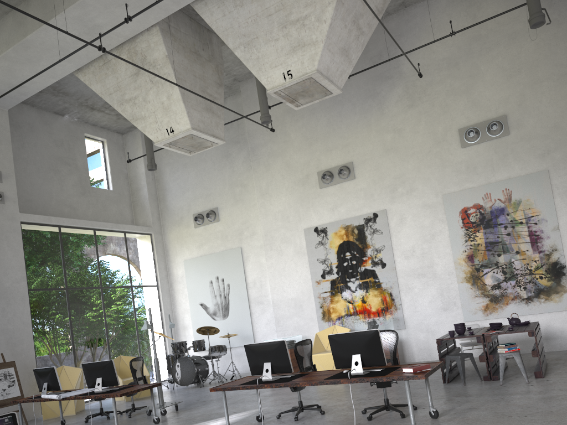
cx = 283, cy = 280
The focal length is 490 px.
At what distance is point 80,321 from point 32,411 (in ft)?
66.4

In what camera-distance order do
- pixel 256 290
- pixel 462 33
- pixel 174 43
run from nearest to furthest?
1. pixel 174 43
2. pixel 462 33
3. pixel 256 290

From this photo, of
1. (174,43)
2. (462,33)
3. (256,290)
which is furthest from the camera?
(256,290)

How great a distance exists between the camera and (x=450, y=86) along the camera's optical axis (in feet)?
37.3

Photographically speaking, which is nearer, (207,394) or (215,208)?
(207,394)

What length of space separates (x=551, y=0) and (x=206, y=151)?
9.87 m

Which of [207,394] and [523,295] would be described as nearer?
[523,295]

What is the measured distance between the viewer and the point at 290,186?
13553 mm

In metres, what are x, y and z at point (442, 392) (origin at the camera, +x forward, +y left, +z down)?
(7.91, -2.58, 1.82)

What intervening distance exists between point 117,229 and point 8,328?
454cm

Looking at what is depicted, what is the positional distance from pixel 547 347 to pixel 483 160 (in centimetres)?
436

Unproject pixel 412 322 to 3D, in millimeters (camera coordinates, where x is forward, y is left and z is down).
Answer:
(11896, -3162, 1034)

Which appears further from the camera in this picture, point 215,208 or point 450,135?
point 215,208

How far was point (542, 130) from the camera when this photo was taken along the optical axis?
10.4 meters

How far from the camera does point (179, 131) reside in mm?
10529

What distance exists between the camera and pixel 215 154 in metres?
15.4

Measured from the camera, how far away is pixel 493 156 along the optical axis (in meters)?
10.9

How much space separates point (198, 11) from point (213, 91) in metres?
1.95

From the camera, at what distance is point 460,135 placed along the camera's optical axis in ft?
36.9

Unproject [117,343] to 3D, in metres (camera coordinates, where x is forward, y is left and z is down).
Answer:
(34.07, 11.65, 4.47)

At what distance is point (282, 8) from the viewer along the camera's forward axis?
8.85 metres

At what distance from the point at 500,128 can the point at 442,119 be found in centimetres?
136

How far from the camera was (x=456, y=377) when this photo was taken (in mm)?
8997
